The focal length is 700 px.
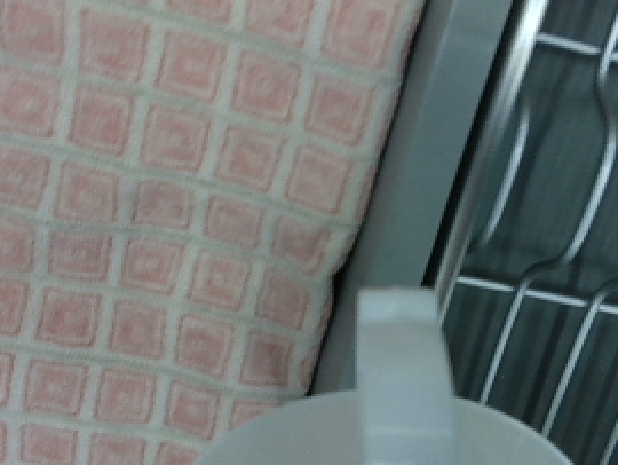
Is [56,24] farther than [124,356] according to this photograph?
No

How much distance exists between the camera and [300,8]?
192mm

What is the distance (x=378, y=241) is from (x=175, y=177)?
0.066 metres

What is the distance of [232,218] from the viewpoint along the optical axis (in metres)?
0.219

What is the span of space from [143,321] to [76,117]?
67mm

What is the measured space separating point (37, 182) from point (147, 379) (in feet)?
0.234

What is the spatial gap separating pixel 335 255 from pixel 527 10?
0.089 meters

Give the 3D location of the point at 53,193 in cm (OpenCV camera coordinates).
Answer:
(-7.7, -1.2, 21.7)

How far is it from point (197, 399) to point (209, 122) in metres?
0.090

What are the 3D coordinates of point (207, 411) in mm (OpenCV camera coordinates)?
(-33, 59, 232)

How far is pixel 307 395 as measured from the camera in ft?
0.797

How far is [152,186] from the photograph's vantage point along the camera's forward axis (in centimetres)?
21.6

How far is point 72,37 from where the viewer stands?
201mm

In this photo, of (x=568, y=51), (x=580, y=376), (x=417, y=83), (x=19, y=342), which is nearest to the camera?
(x=417, y=83)

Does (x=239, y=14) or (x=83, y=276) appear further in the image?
(x=83, y=276)

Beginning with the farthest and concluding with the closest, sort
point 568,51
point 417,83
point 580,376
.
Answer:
point 580,376 → point 568,51 → point 417,83

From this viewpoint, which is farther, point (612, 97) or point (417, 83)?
point (612, 97)

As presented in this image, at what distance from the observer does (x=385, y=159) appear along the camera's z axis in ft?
0.672

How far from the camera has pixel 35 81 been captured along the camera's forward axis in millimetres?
206

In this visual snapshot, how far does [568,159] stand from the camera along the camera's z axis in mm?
277

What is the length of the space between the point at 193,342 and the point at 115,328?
0.026 meters

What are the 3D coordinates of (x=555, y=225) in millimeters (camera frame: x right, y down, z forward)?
(101, -3, 285)

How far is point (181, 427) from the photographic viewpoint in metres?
0.235
